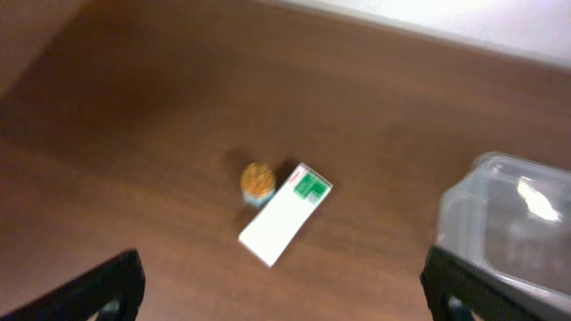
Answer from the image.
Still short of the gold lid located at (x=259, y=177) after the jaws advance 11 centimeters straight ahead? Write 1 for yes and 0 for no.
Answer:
1
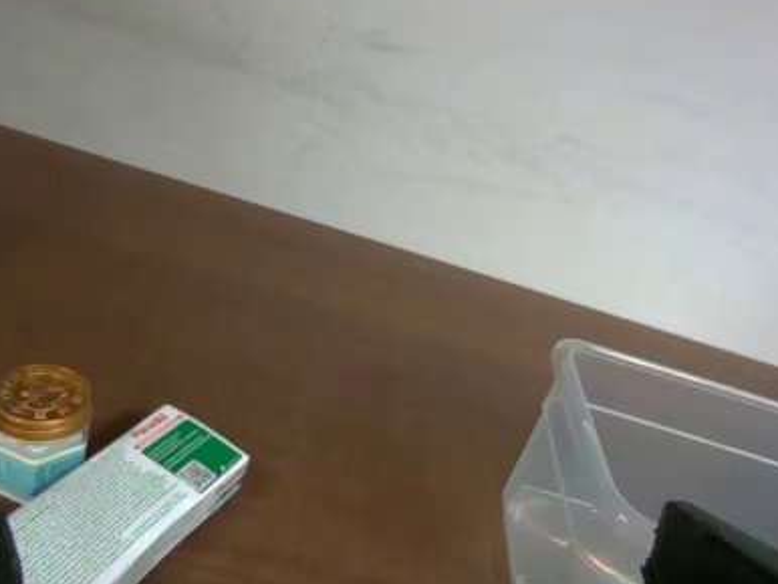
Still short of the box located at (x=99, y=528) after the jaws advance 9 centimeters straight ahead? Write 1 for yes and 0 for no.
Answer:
1
